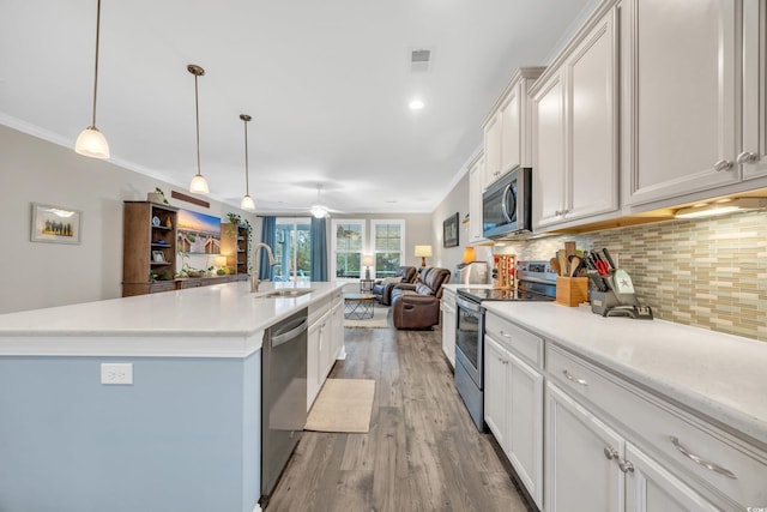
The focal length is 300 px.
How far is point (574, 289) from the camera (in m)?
1.75
